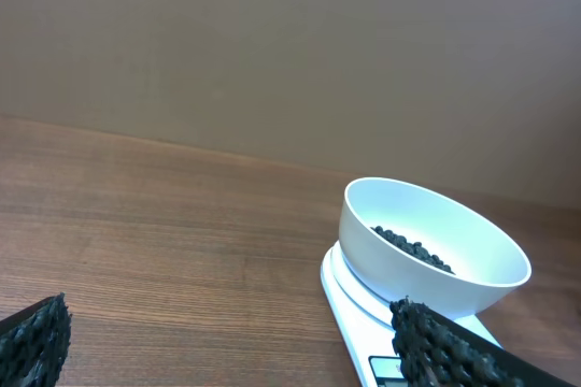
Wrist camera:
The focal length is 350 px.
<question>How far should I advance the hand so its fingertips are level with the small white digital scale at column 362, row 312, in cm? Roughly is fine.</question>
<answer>17</answer>
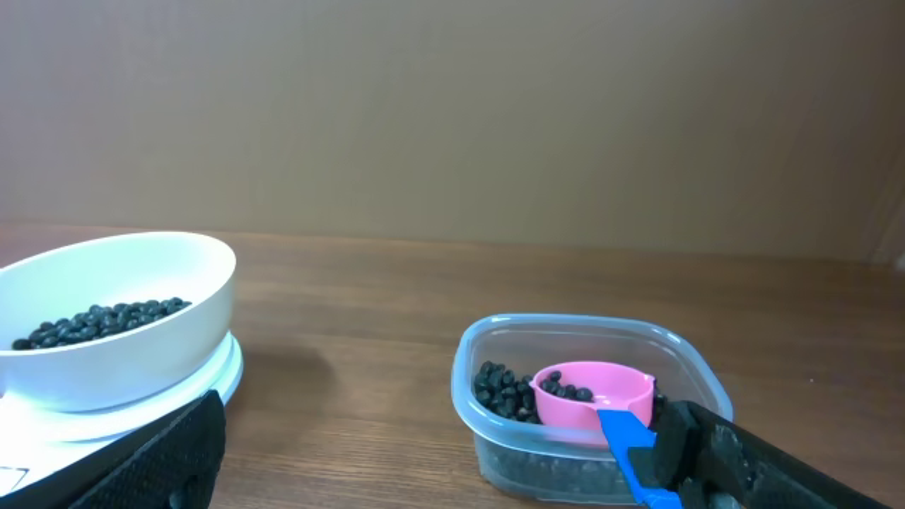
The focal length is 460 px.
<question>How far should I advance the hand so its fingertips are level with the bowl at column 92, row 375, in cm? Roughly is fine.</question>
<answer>13</answer>
